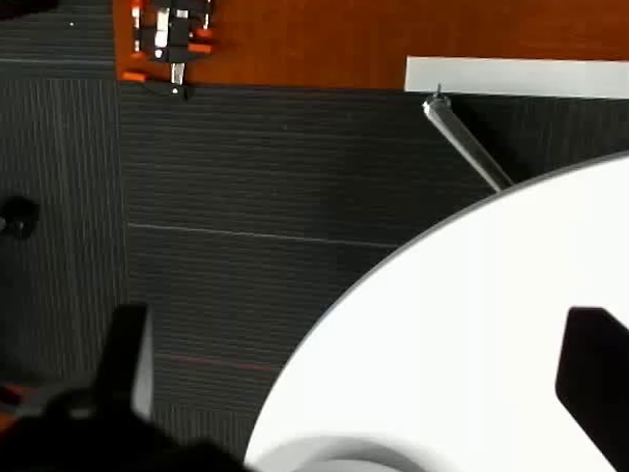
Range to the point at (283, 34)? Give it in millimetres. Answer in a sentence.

The point at (283, 34) sits 1184 mm from the camera.

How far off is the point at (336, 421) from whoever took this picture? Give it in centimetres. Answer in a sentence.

Seen from the camera, the point at (336, 421) lies at a depth of 49 cm.

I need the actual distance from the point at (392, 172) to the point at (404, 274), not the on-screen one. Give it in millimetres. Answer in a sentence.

The vector from the point at (392, 172) to the point at (404, 274) has a length of 765 mm.

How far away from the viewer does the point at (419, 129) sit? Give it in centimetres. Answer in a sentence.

The point at (419, 129) is at a depth of 118 cm.

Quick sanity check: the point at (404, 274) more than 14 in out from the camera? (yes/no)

Yes

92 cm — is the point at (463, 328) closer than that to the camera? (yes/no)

Yes

